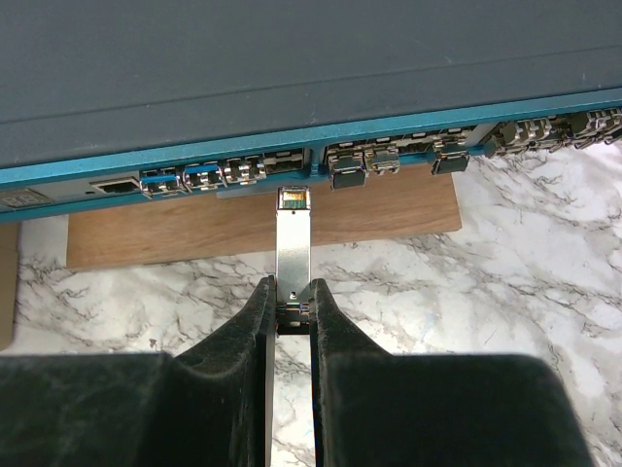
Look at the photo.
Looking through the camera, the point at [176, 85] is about 12 centimetres away.
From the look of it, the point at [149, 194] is 13 centimetres from the camera.
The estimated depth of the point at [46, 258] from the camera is 43 centimetres.
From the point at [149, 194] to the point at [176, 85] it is 4 centimetres.
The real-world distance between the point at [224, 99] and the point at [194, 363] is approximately 9 centimetres.
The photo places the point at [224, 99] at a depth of 12 centimetres.
